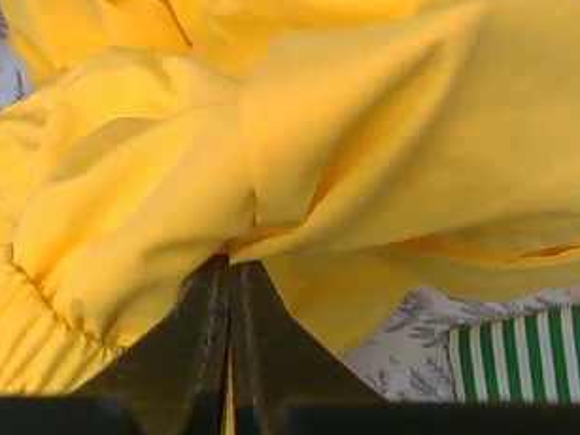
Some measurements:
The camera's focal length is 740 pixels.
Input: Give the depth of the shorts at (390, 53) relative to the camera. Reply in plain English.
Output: The shorts at (390, 53) sits 12.9 cm from the camera.
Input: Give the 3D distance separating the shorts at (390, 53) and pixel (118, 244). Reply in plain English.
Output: Measured point to point, the shorts at (390, 53) and pixel (118, 244) are 5.9 cm apart.
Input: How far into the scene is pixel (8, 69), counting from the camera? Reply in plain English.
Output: The depth of pixel (8, 69) is 44.1 cm.
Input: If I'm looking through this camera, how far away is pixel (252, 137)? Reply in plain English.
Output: The range from the camera to pixel (252, 137) is 13.0 cm.
